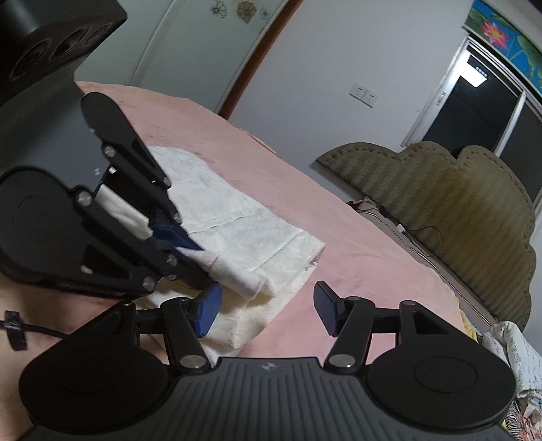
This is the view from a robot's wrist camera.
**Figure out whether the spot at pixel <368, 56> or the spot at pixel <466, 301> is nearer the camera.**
the spot at pixel <466, 301>

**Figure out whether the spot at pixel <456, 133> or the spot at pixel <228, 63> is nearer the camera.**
the spot at pixel <456, 133>

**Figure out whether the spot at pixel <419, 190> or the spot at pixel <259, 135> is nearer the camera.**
the spot at pixel <419, 190>

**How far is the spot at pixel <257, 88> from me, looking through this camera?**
~1.72 metres

